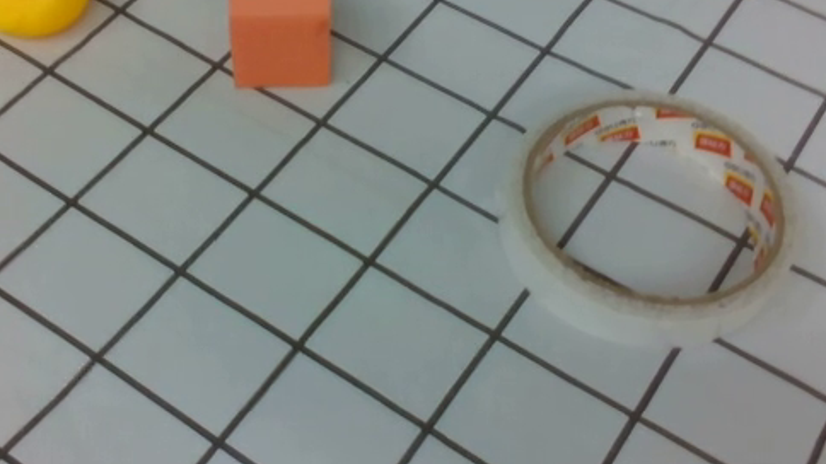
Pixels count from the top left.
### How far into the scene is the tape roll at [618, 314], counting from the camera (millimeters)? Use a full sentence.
The depth of the tape roll at [618, 314] is 326mm.

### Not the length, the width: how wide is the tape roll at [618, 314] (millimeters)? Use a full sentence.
A grasp on the tape roll at [618, 314] requires a jaw opening of about 95mm.

